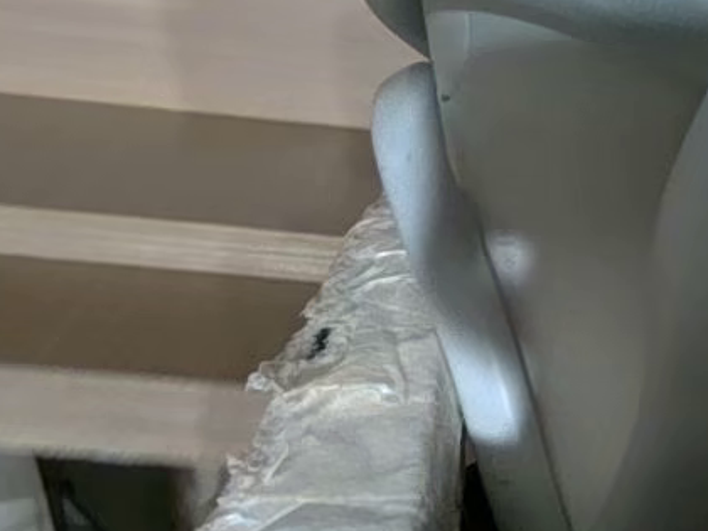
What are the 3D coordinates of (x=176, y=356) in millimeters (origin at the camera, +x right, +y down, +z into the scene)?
(-54, 29, 367)

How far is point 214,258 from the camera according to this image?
1.353 ft

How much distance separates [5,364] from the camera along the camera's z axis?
0.365 meters

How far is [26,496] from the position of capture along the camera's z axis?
1.989 feet

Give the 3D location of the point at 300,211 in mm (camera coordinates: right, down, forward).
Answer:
(-18, -21, 435)

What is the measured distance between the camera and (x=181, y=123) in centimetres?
45.6

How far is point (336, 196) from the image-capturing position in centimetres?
43.7

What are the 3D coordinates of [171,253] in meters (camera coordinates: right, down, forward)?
(-0.063, -0.004, 0.414)

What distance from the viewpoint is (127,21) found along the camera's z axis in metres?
0.448

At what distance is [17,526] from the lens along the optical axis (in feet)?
1.977

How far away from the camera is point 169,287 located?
39.7cm

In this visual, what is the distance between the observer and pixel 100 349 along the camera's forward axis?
1.213 ft
